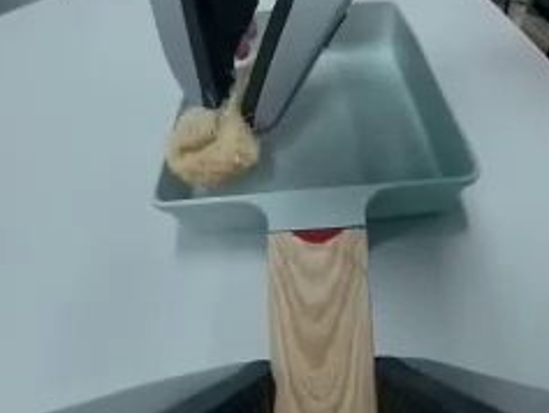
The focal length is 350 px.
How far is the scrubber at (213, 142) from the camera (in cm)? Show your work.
Actual size ≈ 4.3 cm
Edge pixels: (170, 169), (247, 122)
Size in the image = √((247 − 170)² + (169 − 122)²) = 90 px
Distance = focal length × actual size / size in the image = 350 × 4.3 / 90 = 16.7 cm
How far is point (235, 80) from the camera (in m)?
0.182
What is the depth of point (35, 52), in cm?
35.0
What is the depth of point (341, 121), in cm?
23.6
